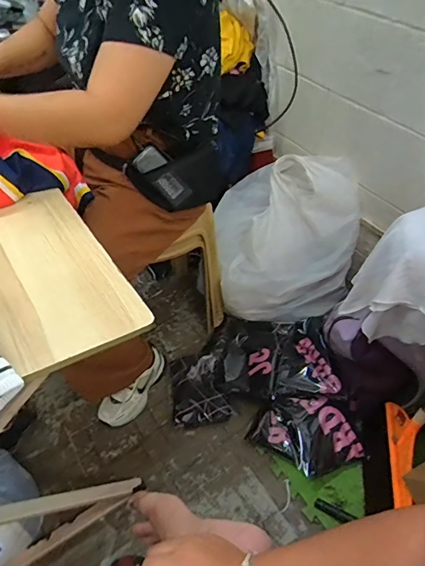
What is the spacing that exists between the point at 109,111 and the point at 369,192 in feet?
2.75

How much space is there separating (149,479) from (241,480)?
0.746 ft

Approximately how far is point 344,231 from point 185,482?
32.56 inches

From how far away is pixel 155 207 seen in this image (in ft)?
2.89

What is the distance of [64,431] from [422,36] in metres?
1.28

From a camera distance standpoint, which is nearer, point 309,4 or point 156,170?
point 156,170

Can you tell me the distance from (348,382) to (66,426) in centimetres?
75.7

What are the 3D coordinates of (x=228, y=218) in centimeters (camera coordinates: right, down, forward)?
(5.4, -22.0, 147.2)

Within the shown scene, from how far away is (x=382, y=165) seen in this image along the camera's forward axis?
3.800 feet

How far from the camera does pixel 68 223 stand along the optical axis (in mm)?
715

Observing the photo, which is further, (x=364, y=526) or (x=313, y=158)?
(x=313, y=158)

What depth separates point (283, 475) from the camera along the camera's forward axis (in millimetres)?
1059

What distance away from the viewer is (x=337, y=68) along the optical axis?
3.972 feet

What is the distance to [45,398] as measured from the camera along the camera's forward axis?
1206mm

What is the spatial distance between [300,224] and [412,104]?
426 mm

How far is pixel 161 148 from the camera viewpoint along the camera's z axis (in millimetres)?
840

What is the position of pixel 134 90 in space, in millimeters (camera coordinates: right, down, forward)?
(-118, -291, 650)

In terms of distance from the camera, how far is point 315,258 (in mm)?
1307

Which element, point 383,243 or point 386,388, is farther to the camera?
point 386,388

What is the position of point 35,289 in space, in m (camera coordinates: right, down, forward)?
(-0.246, 0.008, 0.597)

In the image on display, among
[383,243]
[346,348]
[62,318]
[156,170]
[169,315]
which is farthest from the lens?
[169,315]

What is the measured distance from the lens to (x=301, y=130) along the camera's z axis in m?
1.38

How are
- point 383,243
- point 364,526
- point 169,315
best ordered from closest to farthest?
1. point 364,526
2. point 383,243
3. point 169,315
